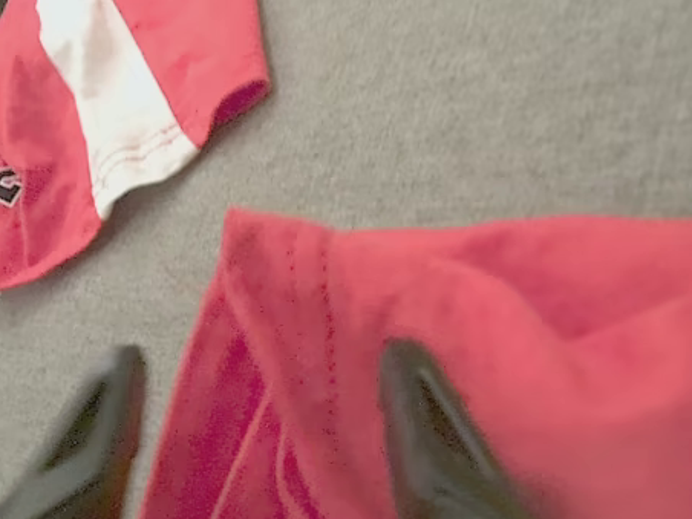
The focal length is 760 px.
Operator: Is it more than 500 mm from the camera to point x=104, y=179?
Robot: nope
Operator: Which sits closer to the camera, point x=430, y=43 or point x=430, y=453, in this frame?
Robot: point x=430, y=453
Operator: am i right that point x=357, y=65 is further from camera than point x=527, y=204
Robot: yep
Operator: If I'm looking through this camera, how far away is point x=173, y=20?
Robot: 274 mm
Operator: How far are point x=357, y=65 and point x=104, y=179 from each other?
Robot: 91 mm
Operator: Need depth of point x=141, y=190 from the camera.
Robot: 248 mm
